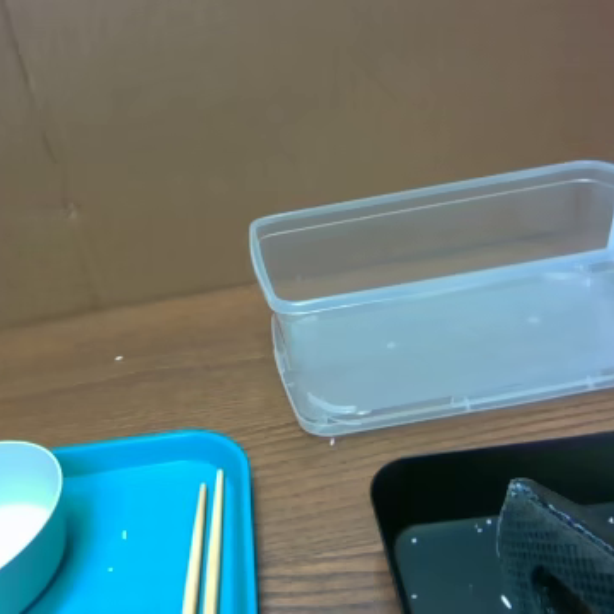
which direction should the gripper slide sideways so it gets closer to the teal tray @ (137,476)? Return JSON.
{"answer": "left"}
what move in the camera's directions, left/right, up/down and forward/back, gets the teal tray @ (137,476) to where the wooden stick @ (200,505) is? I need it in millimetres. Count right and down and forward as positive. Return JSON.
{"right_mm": 45, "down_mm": 5, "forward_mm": -39}
